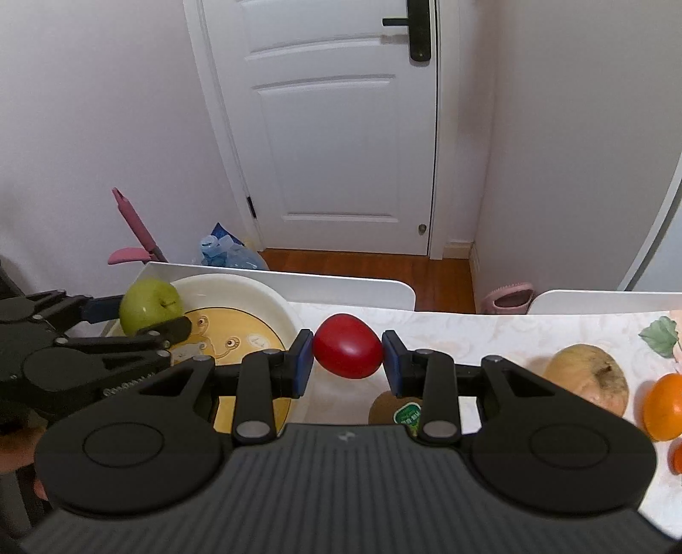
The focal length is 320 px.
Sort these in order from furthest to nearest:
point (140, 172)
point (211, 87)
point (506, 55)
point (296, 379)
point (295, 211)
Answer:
point (295, 211)
point (211, 87)
point (140, 172)
point (506, 55)
point (296, 379)

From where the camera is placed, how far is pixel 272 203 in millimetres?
1315

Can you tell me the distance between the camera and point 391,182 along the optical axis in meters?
1.156

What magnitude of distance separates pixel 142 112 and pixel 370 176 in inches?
32.47

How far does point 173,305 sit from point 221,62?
105.6cm

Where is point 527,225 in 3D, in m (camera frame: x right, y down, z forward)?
(0.437, -0.092, 0.668)

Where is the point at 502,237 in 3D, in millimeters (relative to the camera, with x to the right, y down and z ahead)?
(477, -81, 878)

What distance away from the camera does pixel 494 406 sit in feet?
0.224

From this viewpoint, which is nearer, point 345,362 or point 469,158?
point 345,362

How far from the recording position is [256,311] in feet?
0.872

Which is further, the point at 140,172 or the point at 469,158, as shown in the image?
the point at 469,158

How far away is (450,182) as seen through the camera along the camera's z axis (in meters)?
1.101

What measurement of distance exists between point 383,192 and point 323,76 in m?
0.494

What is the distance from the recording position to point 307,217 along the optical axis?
1.345m

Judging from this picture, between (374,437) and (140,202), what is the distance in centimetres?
96.1

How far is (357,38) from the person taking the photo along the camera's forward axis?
800mm

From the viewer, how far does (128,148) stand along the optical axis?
691 mm

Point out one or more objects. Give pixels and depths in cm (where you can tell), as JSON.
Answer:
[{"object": "orange", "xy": [665, 407]}, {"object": "pink broom handle", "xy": [137, 230], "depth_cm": 40.3}, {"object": "brown pear", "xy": [590, 384], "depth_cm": 13.9}, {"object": "patterned tabletop", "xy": [448, 337], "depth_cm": 24.5}, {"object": "kiwi", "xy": [399, 411], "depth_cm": 17.4}, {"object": "small red fruit", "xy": [348, 352], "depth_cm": 12.7}]
